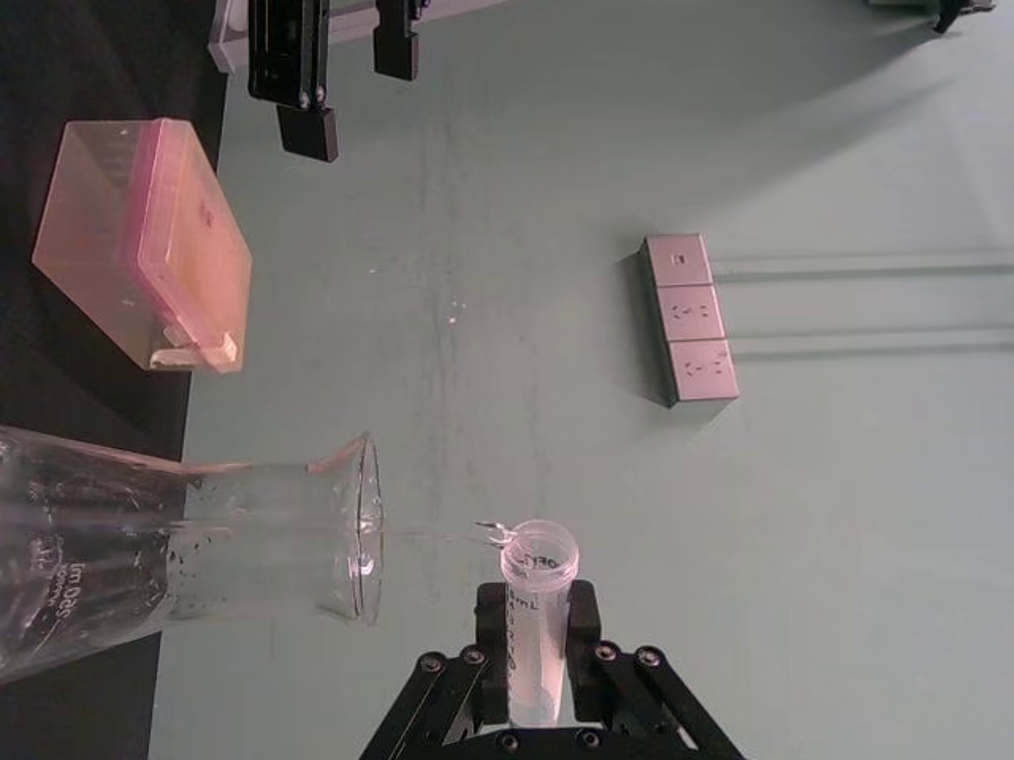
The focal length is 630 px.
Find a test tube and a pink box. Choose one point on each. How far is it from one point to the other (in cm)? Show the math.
Test tube: at (541, 554), depth ≈ 14.9 cm
Pink box: at (143, 244), depth ≈ 26.5 cm
Difference across the image ≈ 19.1 cm
Depth difference = 26.5 − 14.9 = 11.6 cm
Total distance = √(difference across the image² + depth difference²) = √(19.1² + 11.6²) = 22.3 cm
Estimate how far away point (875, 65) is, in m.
1.102
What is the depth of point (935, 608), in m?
0.764
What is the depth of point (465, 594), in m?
0.728
